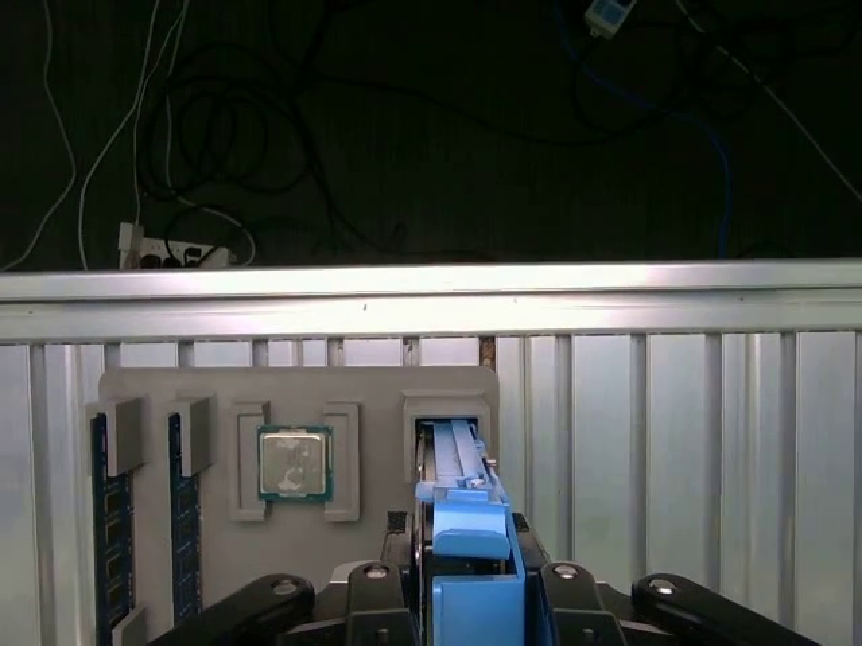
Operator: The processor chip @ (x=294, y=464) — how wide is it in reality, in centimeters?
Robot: 3.7 centimeters
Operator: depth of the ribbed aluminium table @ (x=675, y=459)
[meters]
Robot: 0.283 meters
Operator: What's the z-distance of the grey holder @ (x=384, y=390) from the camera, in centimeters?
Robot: 27.4 centimeters
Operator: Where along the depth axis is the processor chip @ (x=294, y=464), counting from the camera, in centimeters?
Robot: 26.2 centimeters
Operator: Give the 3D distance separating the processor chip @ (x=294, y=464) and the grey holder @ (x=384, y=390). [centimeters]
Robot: 5.7 centimeters
